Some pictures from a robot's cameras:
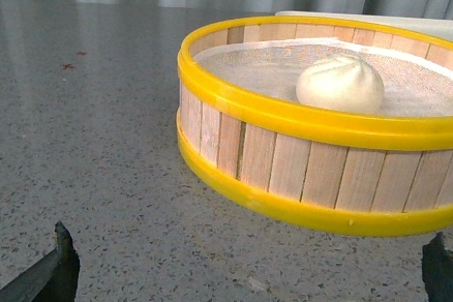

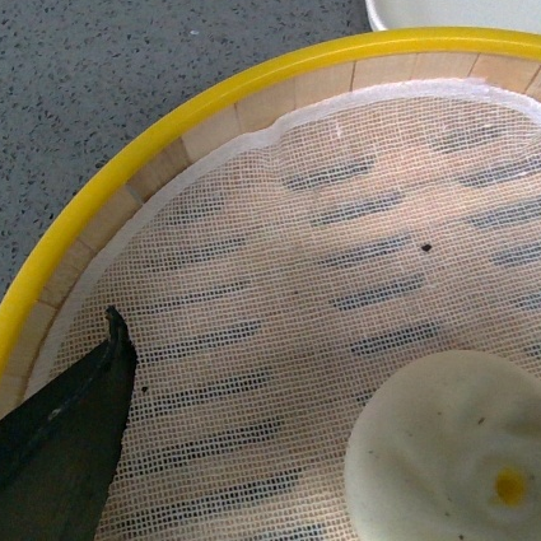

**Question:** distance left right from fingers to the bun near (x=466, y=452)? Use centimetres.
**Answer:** 2.7 cm right.

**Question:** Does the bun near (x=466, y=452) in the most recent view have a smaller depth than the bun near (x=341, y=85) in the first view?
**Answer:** Yes.

